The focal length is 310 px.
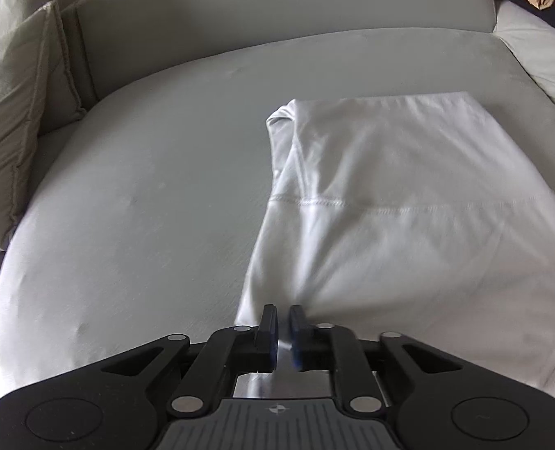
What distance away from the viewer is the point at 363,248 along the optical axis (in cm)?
16.3

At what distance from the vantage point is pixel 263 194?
0.24 metres

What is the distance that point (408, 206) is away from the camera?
0.17 m

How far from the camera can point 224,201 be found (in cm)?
24.7

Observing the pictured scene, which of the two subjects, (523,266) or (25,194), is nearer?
(523,266)

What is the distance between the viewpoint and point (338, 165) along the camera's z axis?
0.647 feet

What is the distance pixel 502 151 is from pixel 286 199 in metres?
0.17

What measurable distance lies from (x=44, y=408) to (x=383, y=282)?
15.4 centimetres

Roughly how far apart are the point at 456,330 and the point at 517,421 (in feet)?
0.33

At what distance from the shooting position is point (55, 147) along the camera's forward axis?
45.3cm

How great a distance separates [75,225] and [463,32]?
0.66 m

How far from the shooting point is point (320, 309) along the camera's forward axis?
0.15 m

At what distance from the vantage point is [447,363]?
0.07 metres

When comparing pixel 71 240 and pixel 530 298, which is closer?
pixel 530 298

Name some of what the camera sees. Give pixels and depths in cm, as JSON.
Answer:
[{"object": "grey sofa seat", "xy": [133, 199], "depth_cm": 28.1}]

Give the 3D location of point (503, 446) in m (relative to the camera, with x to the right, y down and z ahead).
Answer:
(0.046, 0.044, 0.036)

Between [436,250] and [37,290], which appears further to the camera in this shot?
[37,290]

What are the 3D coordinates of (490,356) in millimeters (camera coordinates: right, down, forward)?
(111, 66, 120)
